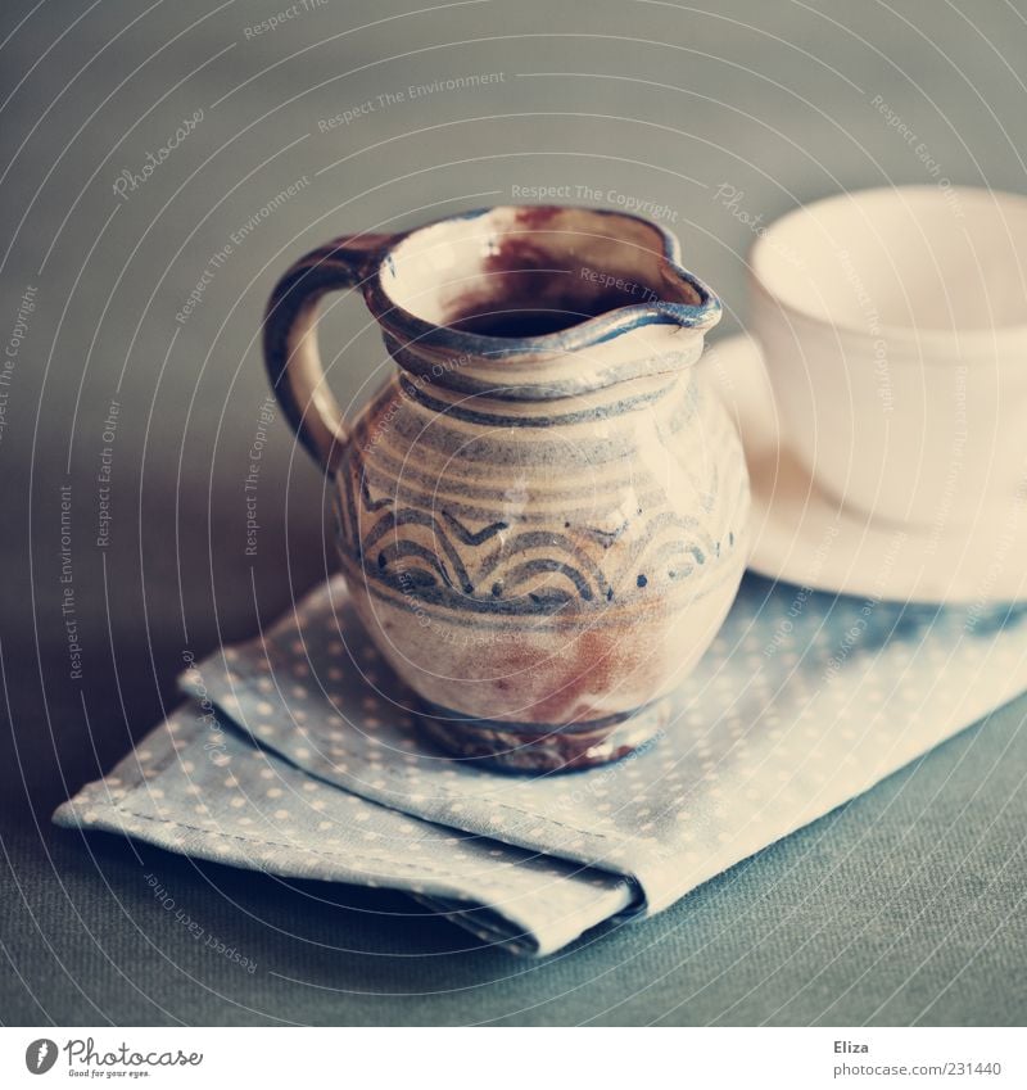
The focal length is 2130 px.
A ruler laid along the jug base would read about 2.1 inches.
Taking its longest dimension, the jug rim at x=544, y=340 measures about 2.9 inches.
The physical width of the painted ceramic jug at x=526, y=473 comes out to 4.8 inches.
